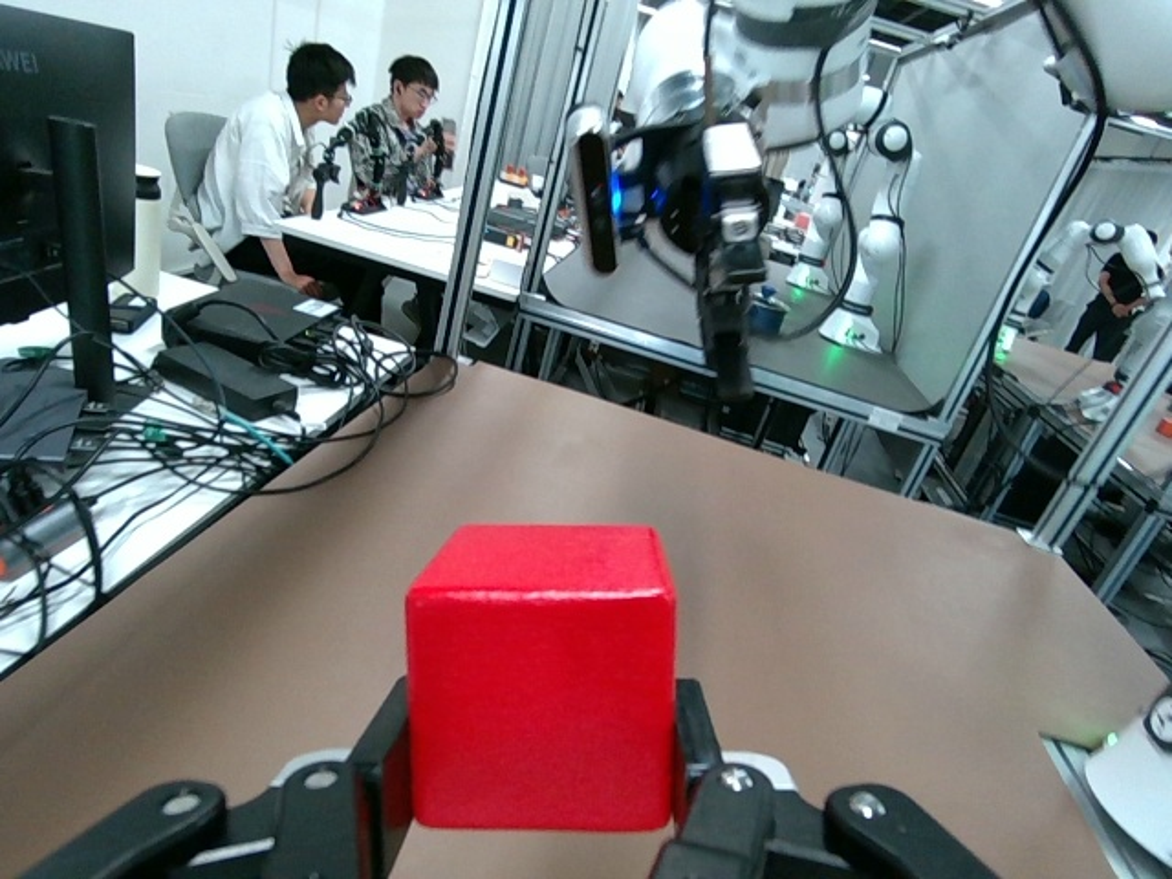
If the camera moved only as far as the red block at (539, 623) is away, would it still fall short of the black monitor?
1: no
2: yes
2: yes
Suppose a detector swapped the horizontal pixel positions of the red block at (539, 623) and the black monitor, with x growing rightward. Would the x-value it gives the red block at (539, 623) be too large or too small?
1: too large
2: too small
2: too small
If the red block at (539, 623) and the black monitor swapped places, would the red block at (539, 623) end up closer to the camera than it is now?
1: yes
2: no
2: no
If the black monitor and the red block at (539, 623) exchange spots in this image, where does the black monitor sit relative to the red block at (539, 623), right or left?
1: right
2: left
1: right
If you scatter-plot the objects' pixel coordinates on matplotlib's default y-up axes without inverting them, which of the black monitor or the red block at (539, 623) is plotted lower?
1: the black monitor
2: the red block
1: the black monitor
